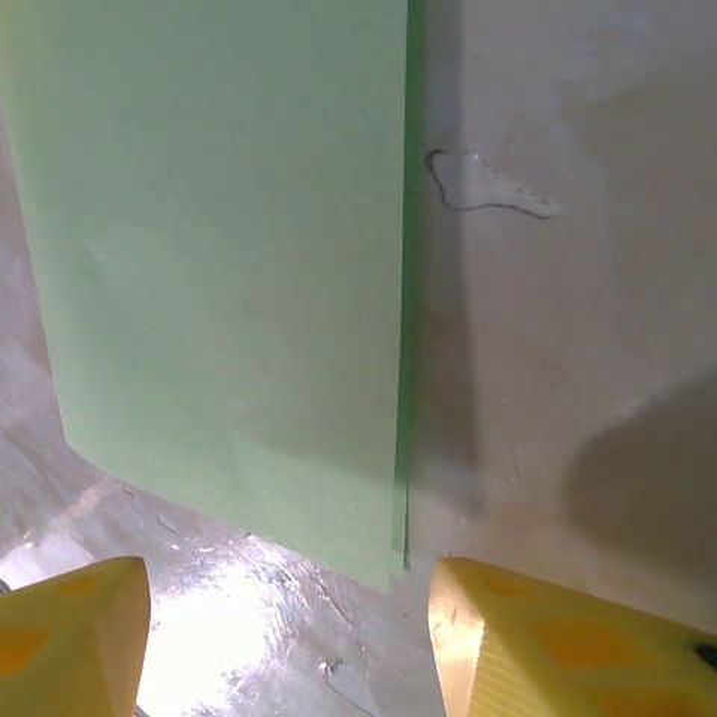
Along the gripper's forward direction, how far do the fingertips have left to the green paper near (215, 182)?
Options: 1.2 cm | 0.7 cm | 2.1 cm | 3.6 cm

3.6 cm

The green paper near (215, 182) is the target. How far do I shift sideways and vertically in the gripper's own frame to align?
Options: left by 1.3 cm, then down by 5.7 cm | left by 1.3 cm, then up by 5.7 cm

left by 1.3 cm, then up by 5.7 cm

